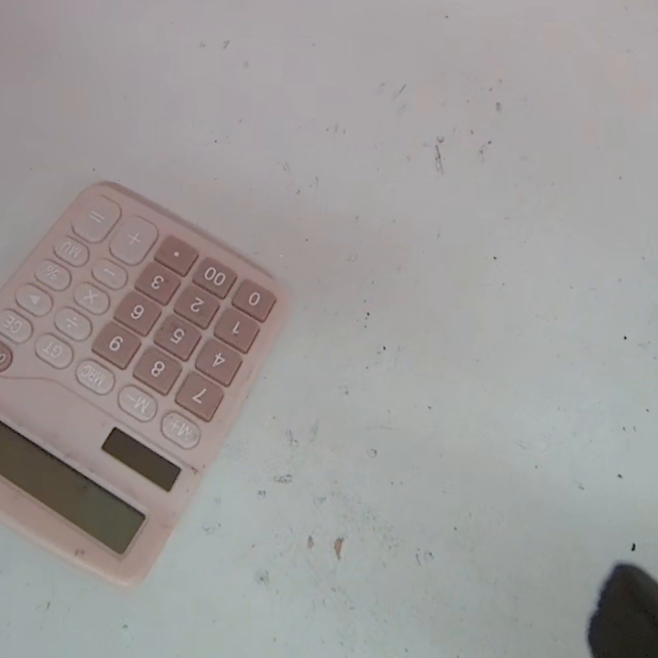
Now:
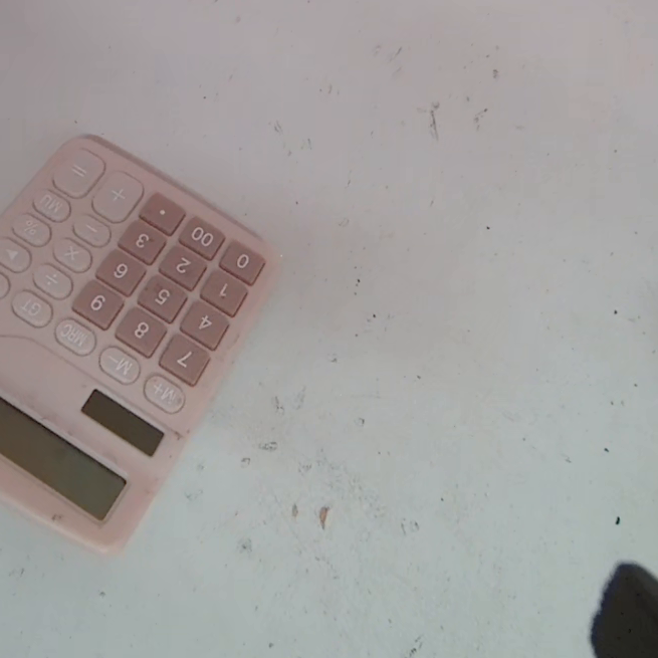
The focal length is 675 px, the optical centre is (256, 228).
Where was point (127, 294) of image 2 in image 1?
[143, 334]
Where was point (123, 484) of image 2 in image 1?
[142, 519]
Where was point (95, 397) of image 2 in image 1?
[115, 434]
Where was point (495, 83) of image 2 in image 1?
[499, 115]
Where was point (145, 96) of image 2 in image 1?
[158, 142]
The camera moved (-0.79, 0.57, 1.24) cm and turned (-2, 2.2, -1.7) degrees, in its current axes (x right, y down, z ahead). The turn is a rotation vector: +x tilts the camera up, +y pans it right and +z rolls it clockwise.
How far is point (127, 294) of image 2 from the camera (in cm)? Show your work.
Match in image 1: (143, 334)
Lens distortion: small, but non-square pixels can throw off triangulation
Depth ~ 29.2 cm
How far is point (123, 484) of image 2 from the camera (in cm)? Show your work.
Match in image 1: (142, 519)
Lens distortion: small, but non-square pixels can throw off triangulation
Depth ~ 25.3 cm
